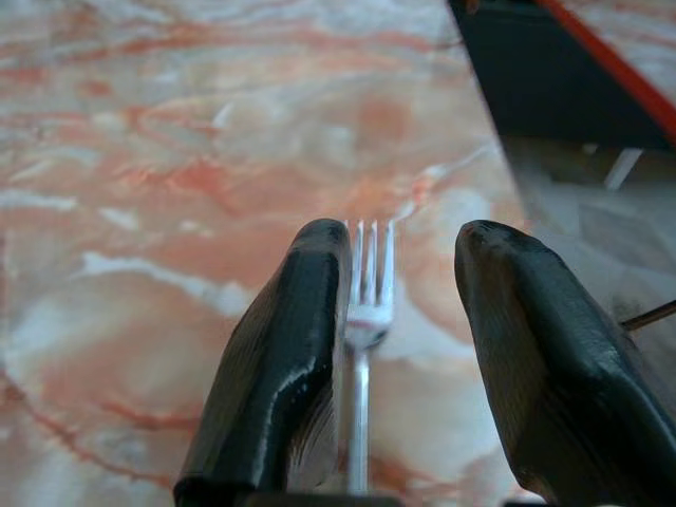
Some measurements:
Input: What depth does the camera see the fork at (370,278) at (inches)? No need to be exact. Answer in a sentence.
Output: From the lens, the fork at (370,278) is about 7 in away.
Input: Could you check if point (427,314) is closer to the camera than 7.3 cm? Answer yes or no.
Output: no
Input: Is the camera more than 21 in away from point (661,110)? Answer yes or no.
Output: no
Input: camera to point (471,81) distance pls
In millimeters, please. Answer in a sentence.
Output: Measured from the camera, point (471,81) is 341 mm away.
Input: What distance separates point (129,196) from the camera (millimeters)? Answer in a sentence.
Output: Seen from the camera, point (129,196) lies at a depth of 208 mm.
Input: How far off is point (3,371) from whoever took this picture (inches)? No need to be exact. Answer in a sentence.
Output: From the lens, point (3,371) is about 5 in away.
